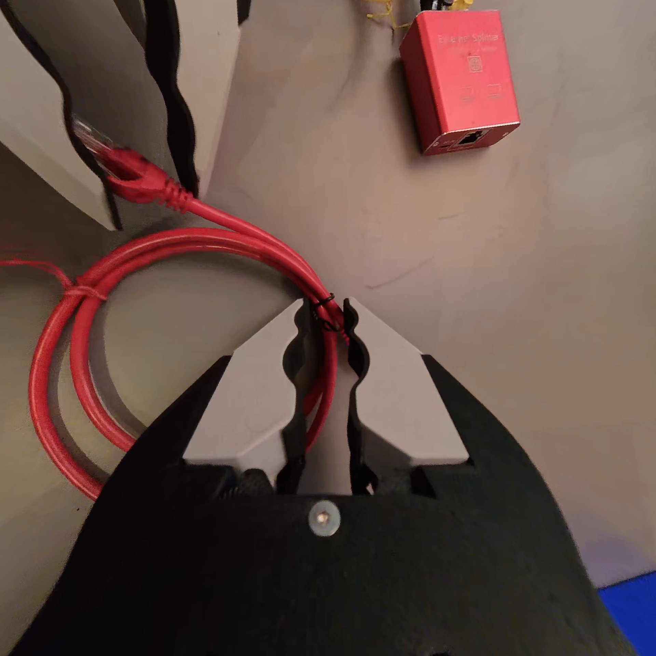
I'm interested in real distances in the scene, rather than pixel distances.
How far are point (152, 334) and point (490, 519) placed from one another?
0.488ft

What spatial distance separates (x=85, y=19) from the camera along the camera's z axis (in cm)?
13.2

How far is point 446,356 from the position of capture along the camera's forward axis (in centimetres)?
17.7

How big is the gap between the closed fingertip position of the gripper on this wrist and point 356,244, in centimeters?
4.0

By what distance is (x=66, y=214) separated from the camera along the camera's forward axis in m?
0.13

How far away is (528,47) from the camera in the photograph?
7.72 inches

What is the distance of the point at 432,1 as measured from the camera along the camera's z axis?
0.15m

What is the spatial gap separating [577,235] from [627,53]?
0.526 ft

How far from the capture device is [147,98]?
0.14 m

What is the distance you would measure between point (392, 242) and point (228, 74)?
0.11 m

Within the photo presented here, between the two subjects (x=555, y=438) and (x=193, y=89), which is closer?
(x=193, y=89)

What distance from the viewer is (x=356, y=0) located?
165 mm

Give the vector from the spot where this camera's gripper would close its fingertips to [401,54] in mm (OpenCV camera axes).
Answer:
(44, -149, 13)

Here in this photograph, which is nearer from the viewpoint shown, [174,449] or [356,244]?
[174,449]

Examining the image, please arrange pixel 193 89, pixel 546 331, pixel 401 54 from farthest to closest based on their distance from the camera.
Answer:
pixel 546 331, pixel 401 54, pixel 193 89

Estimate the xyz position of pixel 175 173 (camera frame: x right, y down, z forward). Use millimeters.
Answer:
(-77, -79, 140)

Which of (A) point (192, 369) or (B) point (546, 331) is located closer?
(A) point (192, 369)

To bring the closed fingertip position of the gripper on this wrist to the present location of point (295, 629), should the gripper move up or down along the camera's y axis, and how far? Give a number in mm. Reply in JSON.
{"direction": "down", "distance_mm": 56}

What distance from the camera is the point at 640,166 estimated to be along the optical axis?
0.22 m

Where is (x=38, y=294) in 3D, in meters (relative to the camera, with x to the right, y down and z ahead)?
(-0.132, -0.015, 0.125)

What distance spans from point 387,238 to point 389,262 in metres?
0.01

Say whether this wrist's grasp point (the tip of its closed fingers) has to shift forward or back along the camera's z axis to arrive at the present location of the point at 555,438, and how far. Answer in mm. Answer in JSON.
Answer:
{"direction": "forward", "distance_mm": 45}

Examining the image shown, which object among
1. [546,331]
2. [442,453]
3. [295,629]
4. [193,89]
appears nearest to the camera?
[295,629]

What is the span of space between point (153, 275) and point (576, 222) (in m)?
0.29

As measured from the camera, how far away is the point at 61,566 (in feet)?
0.41

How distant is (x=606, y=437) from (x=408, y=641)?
0.27 m

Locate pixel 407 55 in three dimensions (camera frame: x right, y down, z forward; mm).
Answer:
(47, -160, 162)
